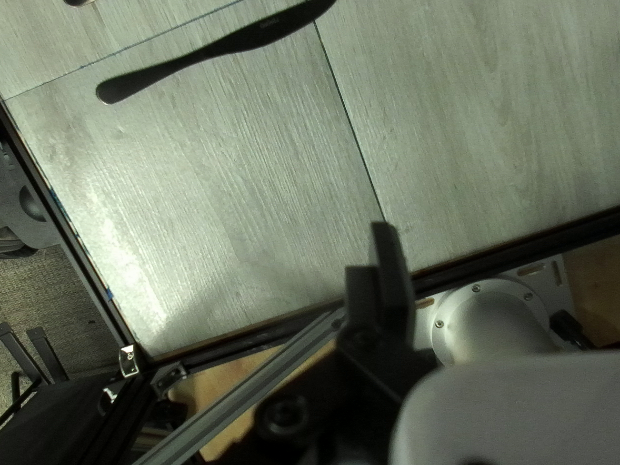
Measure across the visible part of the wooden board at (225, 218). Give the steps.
True span: about 30.2 cm
Opposite edges: (151, 40), (268, 318)
Span in the image = sqrt((268 - 151)^2 + (318 - 40)^2) = 302 px
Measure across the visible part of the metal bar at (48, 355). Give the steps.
True span: about 19.9 cm
Opposite edges: (33, 328), (62, 380)
Span in the image = sqrt((62 - 33)^2 + (380 - 328)^2) = 60 px
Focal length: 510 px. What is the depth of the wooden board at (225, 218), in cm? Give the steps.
Depth = focal length * true span / span in the image = 510 * 30.2 / 302 = 51.0 cm
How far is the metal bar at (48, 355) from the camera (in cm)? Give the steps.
Depth = focal length * true span / span in the image = 510 * 19.9 / 60 = 169.2 cm
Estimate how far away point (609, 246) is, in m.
0.525
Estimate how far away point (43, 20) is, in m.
0.466
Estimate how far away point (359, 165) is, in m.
0.506
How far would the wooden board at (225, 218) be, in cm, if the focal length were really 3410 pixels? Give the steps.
Depth = focal length * true span / span in the image = 3410 * 30.2 / 302 = 341.0 cm
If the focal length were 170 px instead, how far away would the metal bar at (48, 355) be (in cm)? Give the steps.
Depth = focal length * true span / span in the image = 170 * 19.9 / 60 = 56.4 cm
